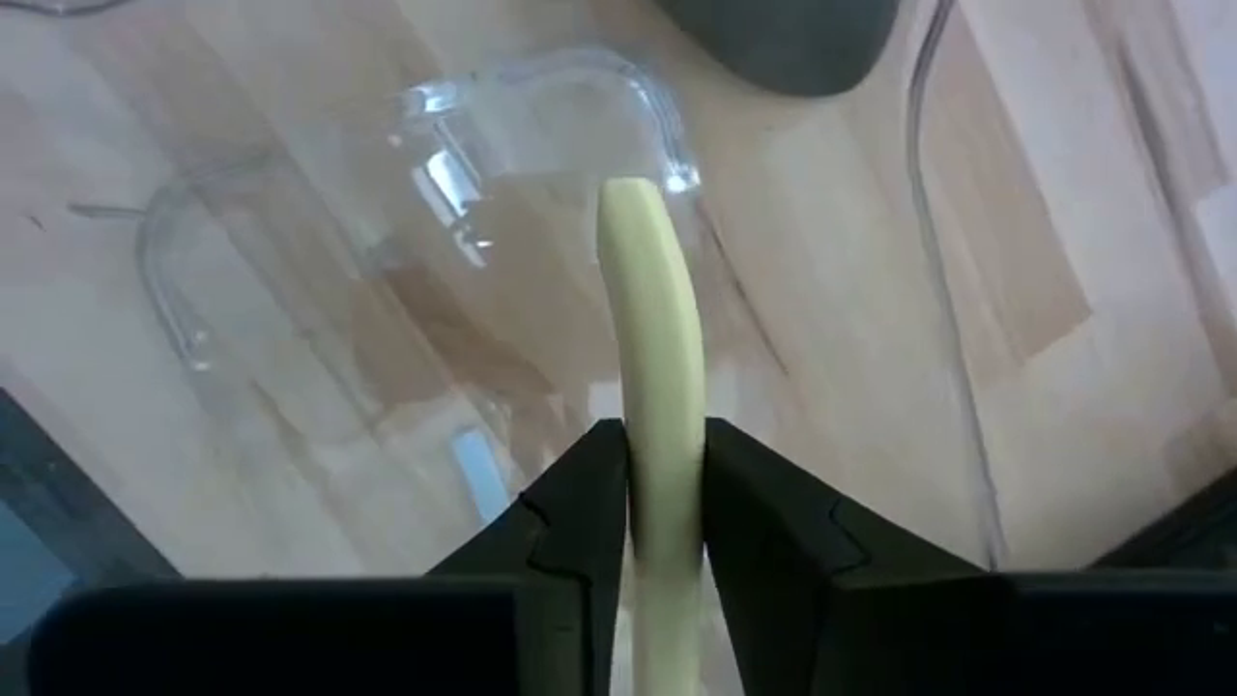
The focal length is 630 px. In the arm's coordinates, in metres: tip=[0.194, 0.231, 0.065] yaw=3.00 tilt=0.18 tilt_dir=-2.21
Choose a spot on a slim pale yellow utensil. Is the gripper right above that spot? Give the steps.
Slim pale yellow utensil: pixel (650, 348)
Spot straight below the gripper: (675, 451)
Offset right in the picture ≈ -0.007 m
Offset up in the picture ≈ 0.021 m
Picture right, in the arm's axes = (cos(yaw), sin(yaw)) = (cos(3.00), sin(3.00)) = (-0.990, 0.141)
Picture up, in the arm's axes = (-sin(yaw), cos(yaw)) = (-0.141, -0.990)
Move = offset right * picture right + offset up * picture up = -0.007 * (-0.990, 0.141) + 0.021 * (-0.141, -0.990) = (0.004, -0.022) m
New position = tip + move = (0.194, 0.231) + (0.004, -0.022) = (0.198, 0.209) m
Length of the move = sqrt(0.004^2 + (-0.022)^2) = 0.022 m
Lined up (within 0.02 m)? 0.022 >= 0.02, so no
